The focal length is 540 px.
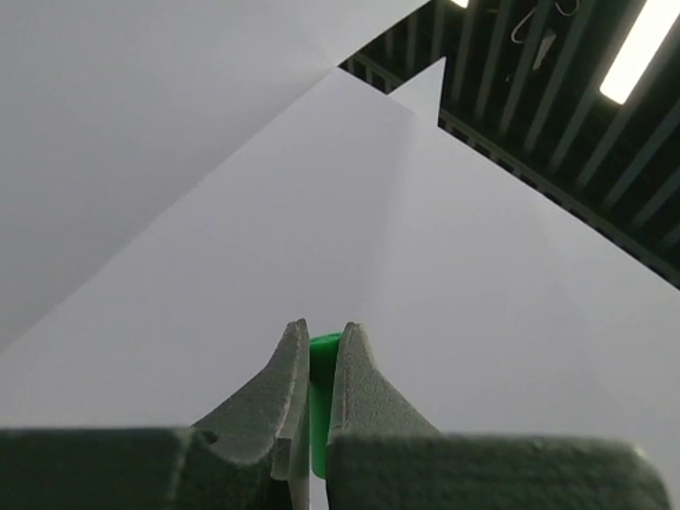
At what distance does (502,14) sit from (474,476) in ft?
7.274

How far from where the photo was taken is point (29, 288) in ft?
2.642

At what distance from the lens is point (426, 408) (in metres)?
0.719

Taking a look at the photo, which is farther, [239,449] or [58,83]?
[58,83]

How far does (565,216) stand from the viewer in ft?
2.623

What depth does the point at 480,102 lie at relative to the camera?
7.902 ft

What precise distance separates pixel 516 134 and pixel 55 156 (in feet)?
6.933

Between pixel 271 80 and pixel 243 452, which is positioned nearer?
pixel 243 452

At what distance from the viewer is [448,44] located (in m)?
2.356

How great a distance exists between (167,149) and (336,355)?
0.769 metres

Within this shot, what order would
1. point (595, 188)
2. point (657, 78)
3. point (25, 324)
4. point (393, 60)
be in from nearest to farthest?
point (25, 324), point (657, 78), point (595, 188), point (393, 60)

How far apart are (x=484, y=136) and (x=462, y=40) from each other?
0.496m

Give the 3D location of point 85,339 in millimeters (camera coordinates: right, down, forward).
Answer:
(-395, 131, 843)

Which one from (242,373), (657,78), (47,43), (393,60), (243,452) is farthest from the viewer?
(393,60)

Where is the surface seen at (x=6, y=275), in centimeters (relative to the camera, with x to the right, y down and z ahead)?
(-46.4, 2.9, 75.9)

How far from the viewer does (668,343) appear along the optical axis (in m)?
0.702

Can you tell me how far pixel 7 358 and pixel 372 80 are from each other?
2230 mm

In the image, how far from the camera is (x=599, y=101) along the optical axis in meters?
1.967

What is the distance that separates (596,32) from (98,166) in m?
1.714

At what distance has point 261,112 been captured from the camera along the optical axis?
0.919 m

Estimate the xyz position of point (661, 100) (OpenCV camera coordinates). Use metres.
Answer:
(1.080, -0.520, 1.787)

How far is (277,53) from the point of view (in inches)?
33.56
